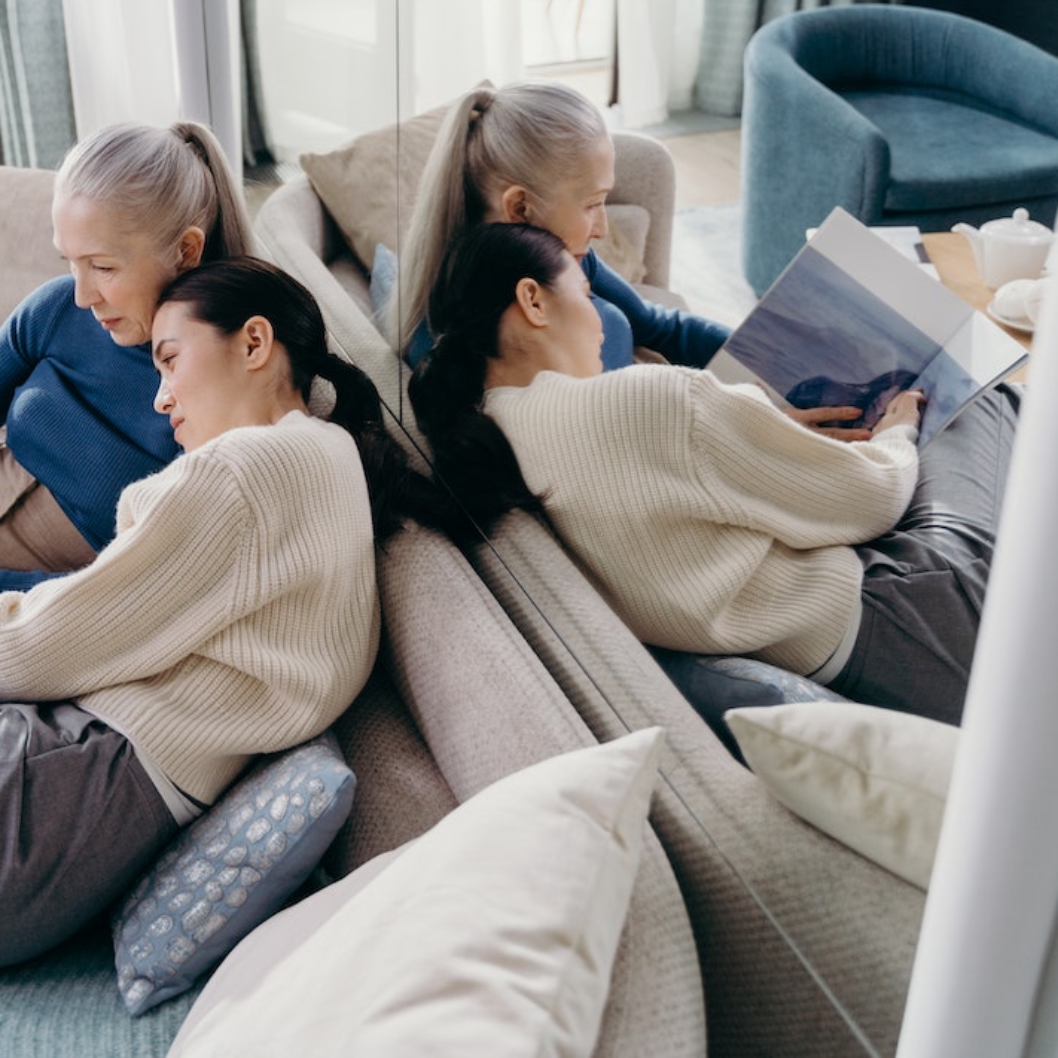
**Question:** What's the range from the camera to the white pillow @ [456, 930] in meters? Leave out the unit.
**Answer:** 1.56

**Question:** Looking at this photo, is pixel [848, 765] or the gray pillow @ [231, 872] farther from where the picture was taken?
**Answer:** gray pillow @ [231, 872]

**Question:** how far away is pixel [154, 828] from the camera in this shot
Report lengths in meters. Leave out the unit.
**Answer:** 2.08

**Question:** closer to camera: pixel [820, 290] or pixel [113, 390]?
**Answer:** pixel [820, 290]

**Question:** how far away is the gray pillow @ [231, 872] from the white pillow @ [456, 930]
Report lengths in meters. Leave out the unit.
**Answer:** 0.47

